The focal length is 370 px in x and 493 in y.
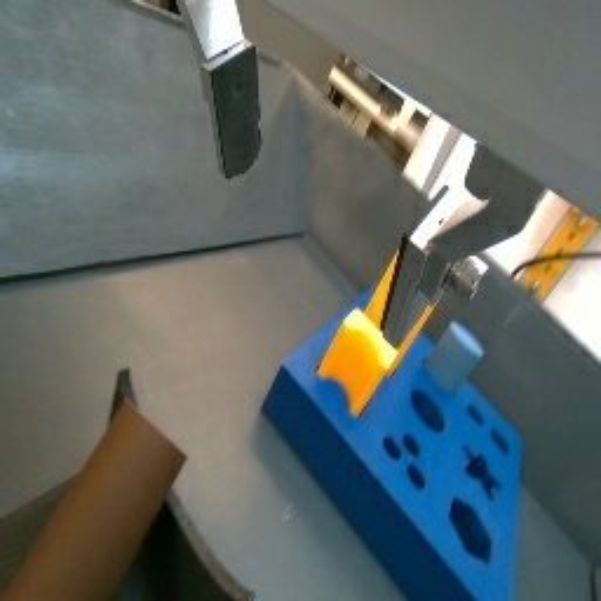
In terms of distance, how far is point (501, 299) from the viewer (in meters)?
0.489

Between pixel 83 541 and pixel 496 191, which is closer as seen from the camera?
pixel 496 191

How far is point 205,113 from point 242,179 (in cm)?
8.1

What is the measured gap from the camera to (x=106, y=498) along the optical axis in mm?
165

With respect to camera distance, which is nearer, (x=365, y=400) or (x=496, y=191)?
(x=496, y=191)

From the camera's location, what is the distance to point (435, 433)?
0.369m

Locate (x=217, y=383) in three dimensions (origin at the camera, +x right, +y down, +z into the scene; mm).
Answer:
(-72, 59, 345)

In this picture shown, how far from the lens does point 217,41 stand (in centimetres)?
13.7

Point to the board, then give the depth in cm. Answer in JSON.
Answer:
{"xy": [423, 435], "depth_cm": 35.7}

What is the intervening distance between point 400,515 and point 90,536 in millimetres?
223

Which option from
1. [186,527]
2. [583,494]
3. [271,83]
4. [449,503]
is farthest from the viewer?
[271,83]

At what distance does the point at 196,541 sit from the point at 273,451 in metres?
0.138

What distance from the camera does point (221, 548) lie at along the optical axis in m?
0.258

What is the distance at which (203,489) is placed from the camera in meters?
0.277

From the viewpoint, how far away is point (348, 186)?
1.938ft

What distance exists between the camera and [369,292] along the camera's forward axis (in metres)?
0.490

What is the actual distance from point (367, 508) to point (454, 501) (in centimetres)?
8.5

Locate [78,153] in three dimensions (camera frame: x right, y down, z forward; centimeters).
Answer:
(-20.5, -10.5, 34.7)
